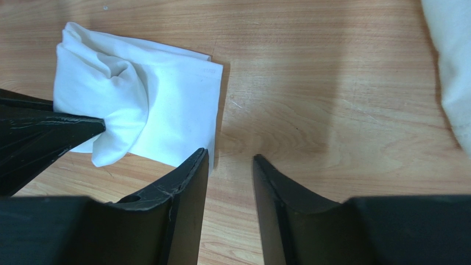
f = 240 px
Q1. Is the cloth at (140, 83) positioned less than 110 millimetres from the arm's fingertips?
Options: No | Yes
A1. Yes

